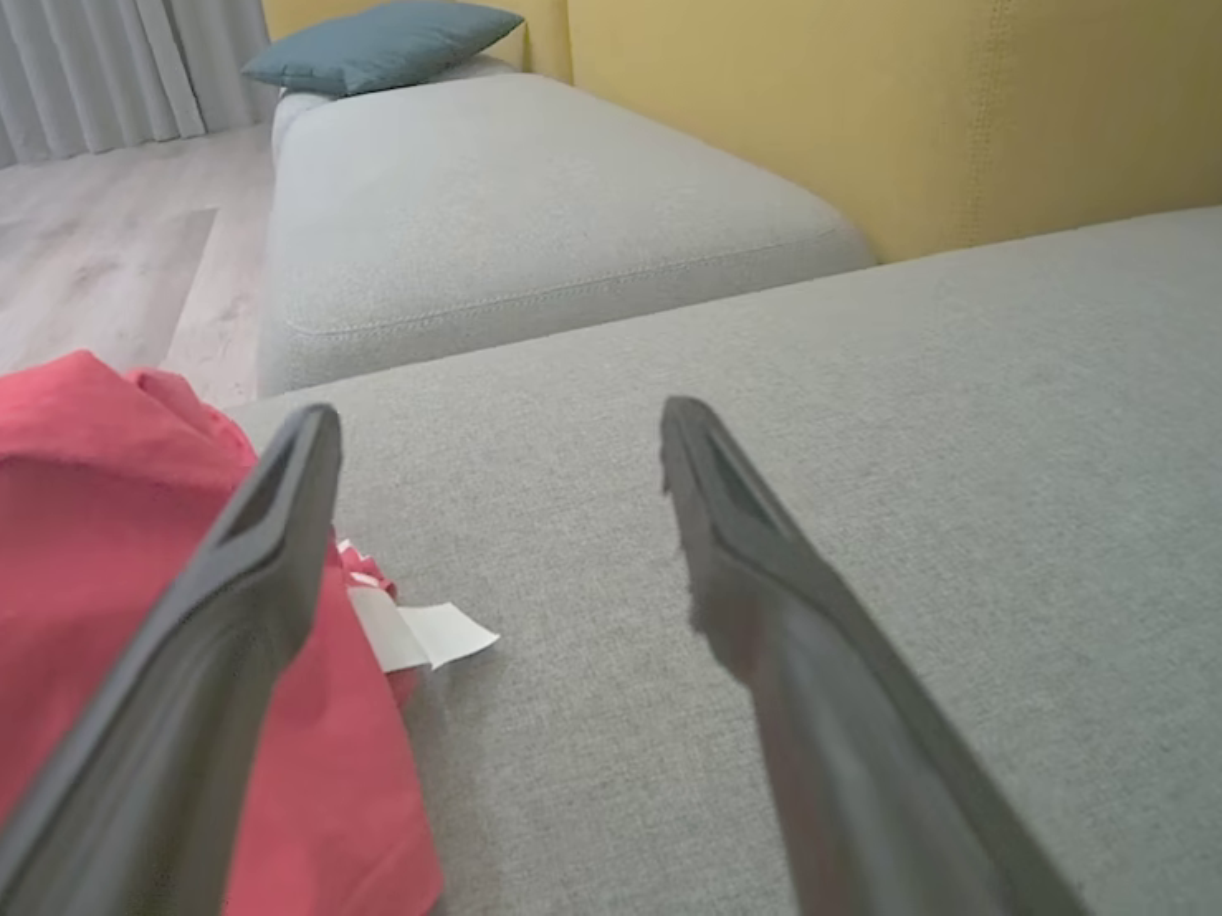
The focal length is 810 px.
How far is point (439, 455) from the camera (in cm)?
38.5
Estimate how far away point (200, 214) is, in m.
2.312
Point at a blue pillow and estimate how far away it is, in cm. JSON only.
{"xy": [389, 45], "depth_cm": 166.6}
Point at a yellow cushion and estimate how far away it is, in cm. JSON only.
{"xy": [933, 0], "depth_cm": 65.0}
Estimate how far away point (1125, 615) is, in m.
0.253
